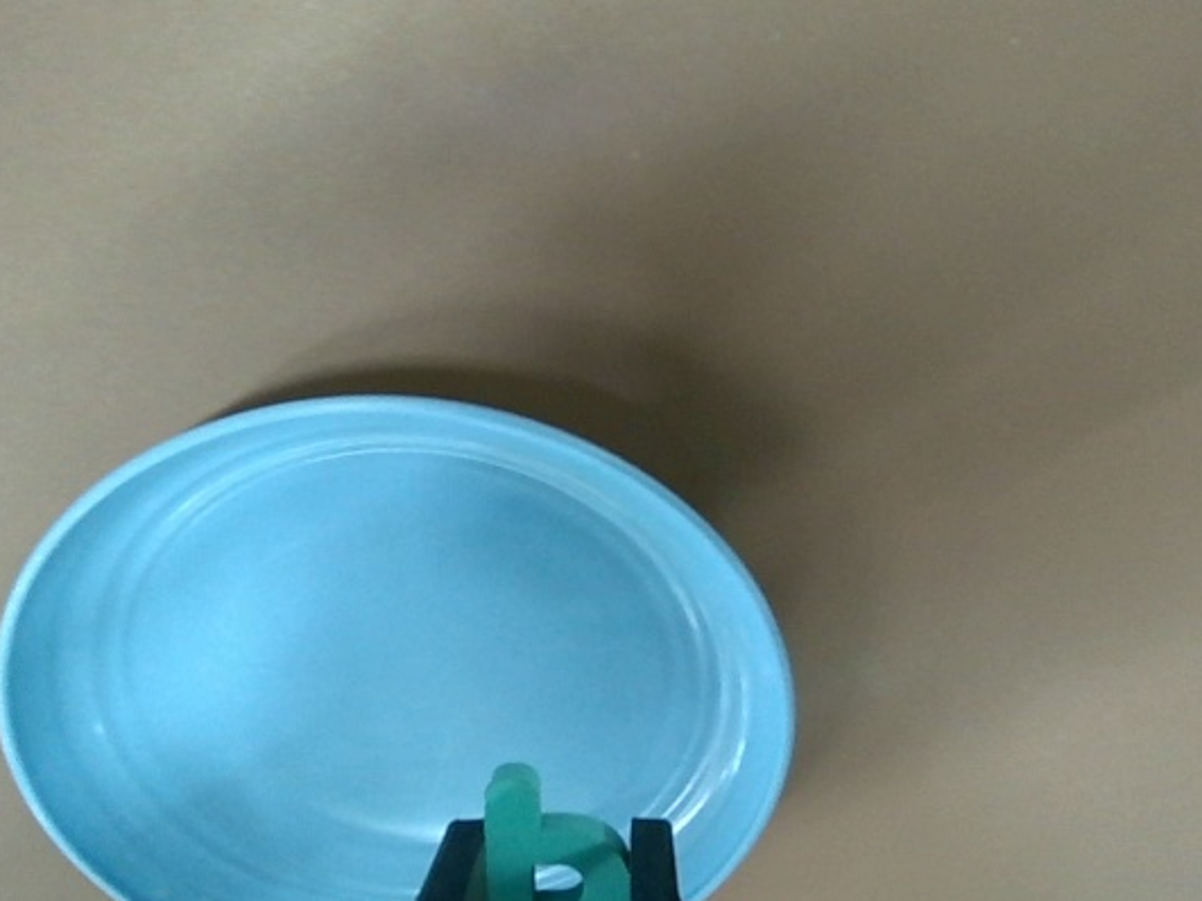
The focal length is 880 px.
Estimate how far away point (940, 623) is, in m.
0.245
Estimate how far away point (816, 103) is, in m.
0.179
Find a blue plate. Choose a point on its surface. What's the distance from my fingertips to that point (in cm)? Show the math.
Where the fingertips would meet: at (556, 869), depth ≈ 16.4 cm
Blue plate: at (279, 646), depth ≈ 22.9 cm
Forward = object depth - fingertip depth = 22.9 - 16.4 = 6.5 cm
Right of the fingertips ≈ -7.7 cm
Down from the fingertips ≈ -3.4 cm
Distance = sqrt(forward^2 + right^2 + down^2) = sqrt(6.5^2 + (-7.7)^2 + (-3.4)^2) = 10.6 cm
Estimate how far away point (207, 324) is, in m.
0.192
